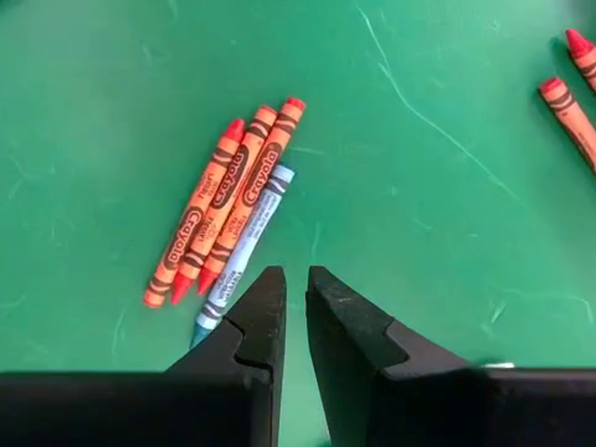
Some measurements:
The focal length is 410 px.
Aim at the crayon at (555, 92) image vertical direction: up
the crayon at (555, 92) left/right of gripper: right
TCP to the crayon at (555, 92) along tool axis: 9 cm
